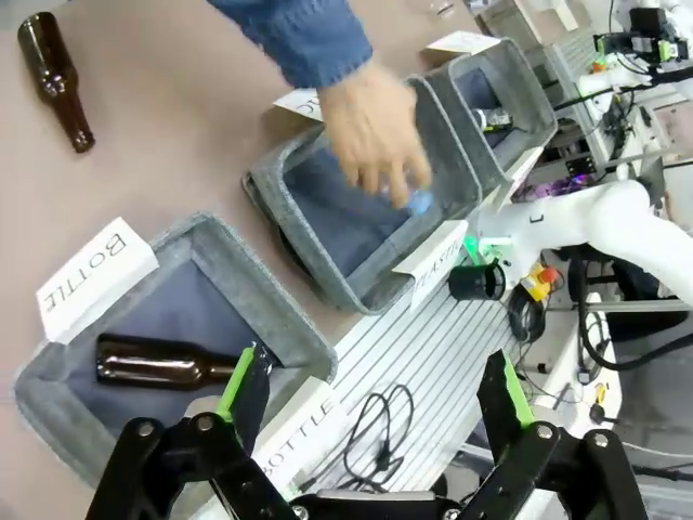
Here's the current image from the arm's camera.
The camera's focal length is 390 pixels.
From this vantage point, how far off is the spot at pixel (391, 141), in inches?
14.1 inches
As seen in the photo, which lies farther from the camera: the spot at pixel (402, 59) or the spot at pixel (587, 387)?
the spot at pixel (587, 387)
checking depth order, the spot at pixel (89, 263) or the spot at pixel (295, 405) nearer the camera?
the spot at pixel (89, 263)
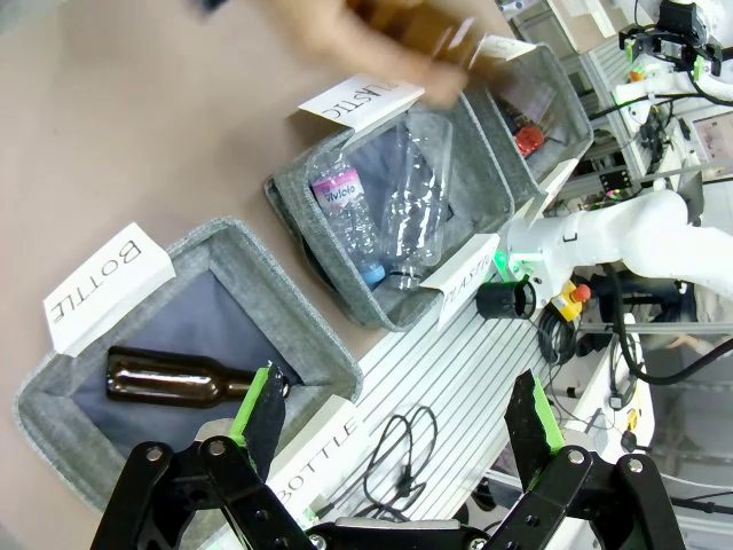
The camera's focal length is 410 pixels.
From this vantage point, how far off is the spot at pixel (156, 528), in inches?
2.9 inches
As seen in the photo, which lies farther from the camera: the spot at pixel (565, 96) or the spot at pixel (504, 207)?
the spot at pixel (565, 96)
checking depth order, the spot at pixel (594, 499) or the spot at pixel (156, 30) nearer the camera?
the spot at pixel (594, 499)
